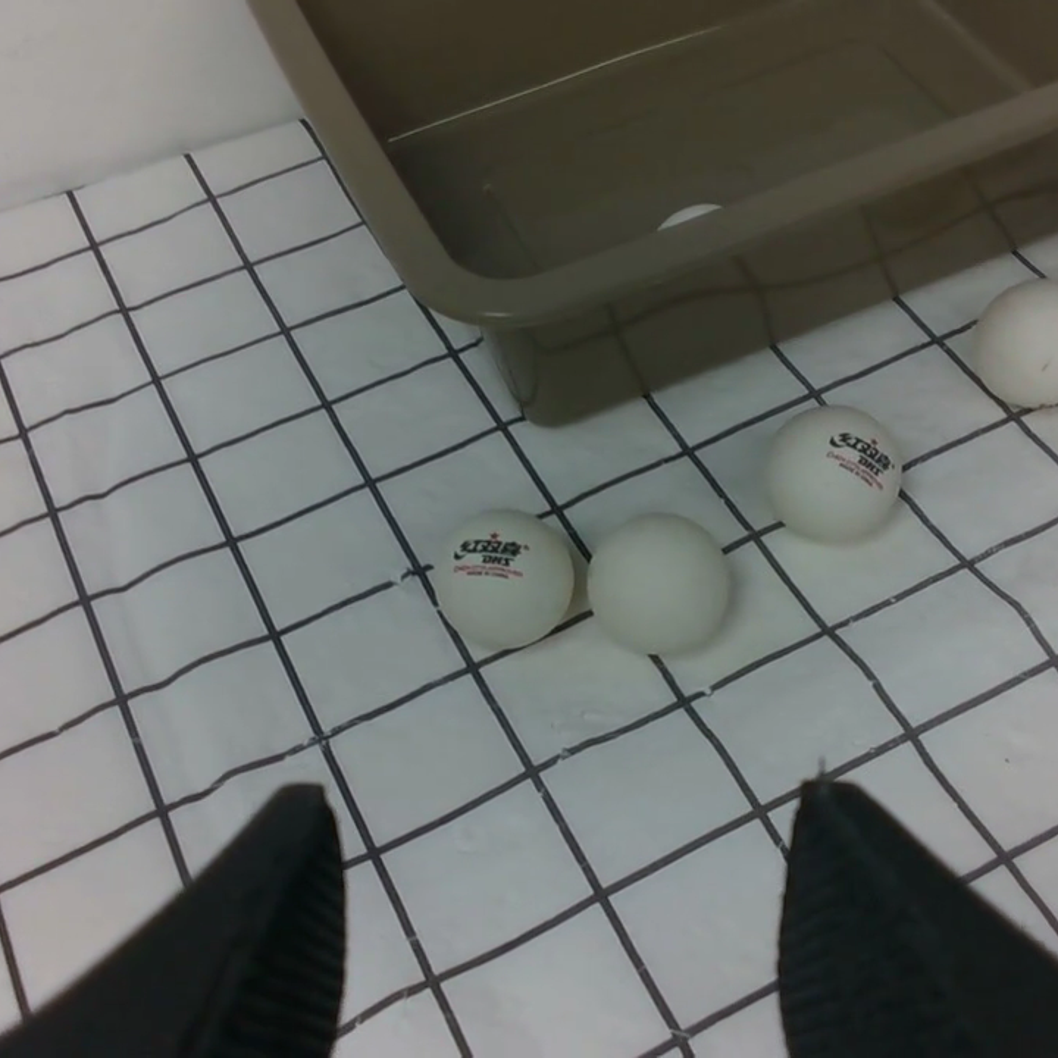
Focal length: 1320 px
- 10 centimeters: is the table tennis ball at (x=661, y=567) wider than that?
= no
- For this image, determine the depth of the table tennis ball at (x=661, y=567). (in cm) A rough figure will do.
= 36
